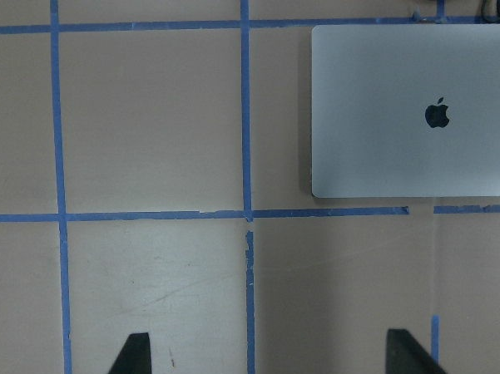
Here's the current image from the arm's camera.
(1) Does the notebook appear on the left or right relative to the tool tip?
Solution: right
